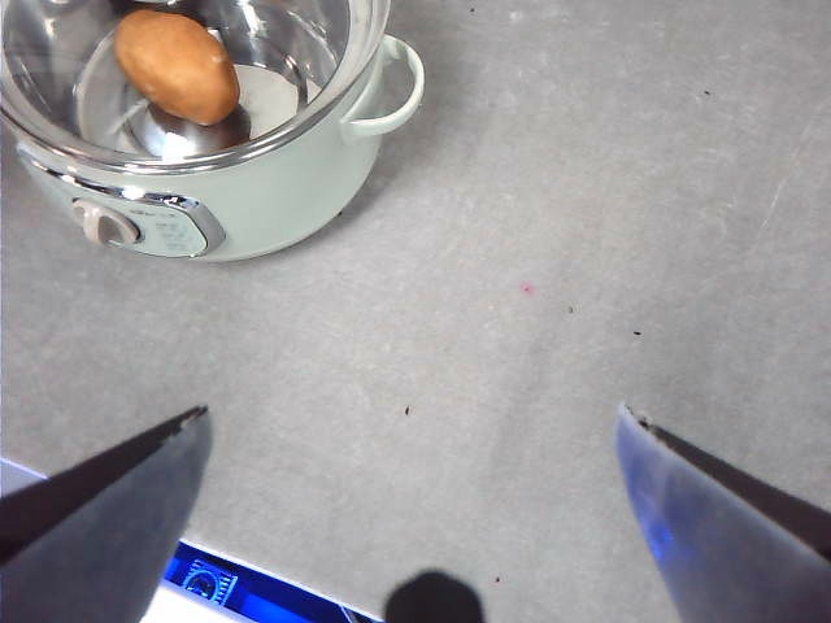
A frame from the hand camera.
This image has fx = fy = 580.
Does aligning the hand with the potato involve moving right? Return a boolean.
false

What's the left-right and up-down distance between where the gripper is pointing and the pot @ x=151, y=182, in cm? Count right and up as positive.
[-15, +2]

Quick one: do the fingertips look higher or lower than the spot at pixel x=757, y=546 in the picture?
higher

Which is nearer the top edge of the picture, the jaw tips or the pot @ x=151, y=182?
the pot @ x=151, y=182

